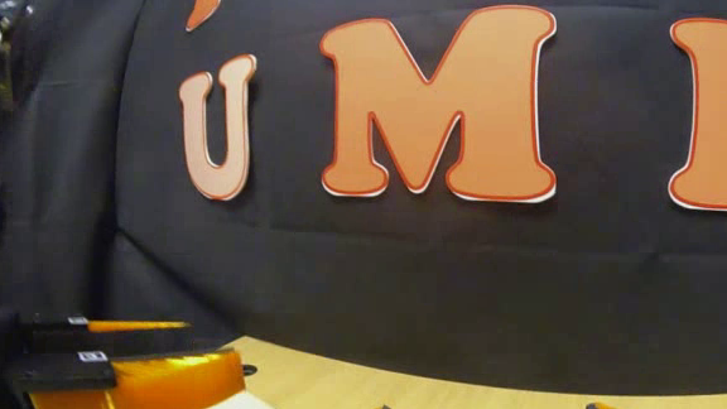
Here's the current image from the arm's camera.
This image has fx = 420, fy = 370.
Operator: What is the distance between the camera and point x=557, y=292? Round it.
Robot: Roughly 50 centimeters
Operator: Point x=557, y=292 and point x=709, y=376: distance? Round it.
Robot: Roughly 32 centimeters
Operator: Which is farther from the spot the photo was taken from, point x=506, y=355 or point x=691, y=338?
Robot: Point x=506, y=355
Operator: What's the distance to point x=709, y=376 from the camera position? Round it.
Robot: Roughly 40 centimeters
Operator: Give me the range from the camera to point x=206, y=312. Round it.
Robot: Roughly 91 centimeters
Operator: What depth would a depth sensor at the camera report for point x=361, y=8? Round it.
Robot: Roughly 58 centimeters
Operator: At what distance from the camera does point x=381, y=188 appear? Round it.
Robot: Roughly 60 centimeters
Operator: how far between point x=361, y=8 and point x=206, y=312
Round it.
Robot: Roughly 81 centimeters
